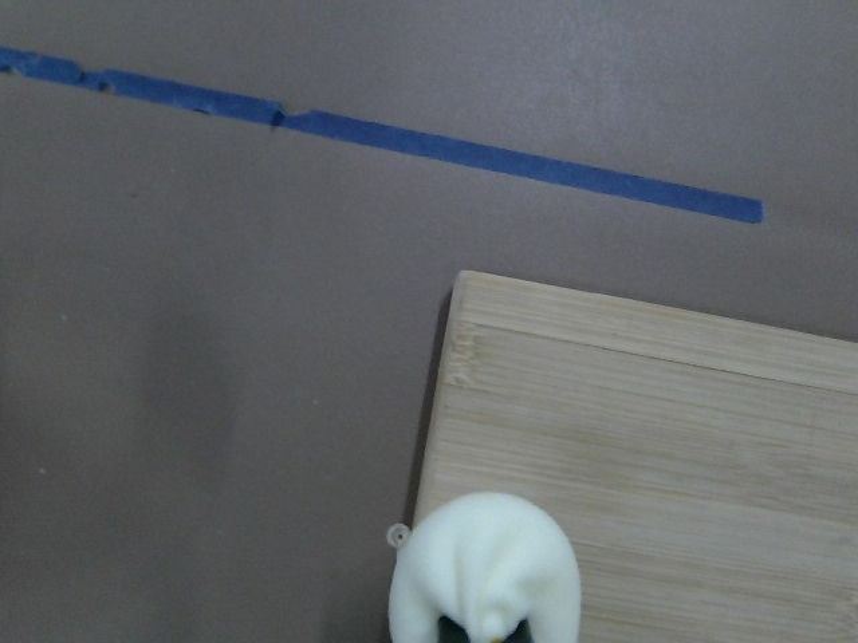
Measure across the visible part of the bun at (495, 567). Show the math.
Physical size ≈ 5.1 cm
Edges: (394, 567), (578, 567)
Apparent size = 578 - 394 = 184 px
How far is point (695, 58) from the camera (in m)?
0.26
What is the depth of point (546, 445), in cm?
22.1
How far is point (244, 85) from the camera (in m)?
0.24
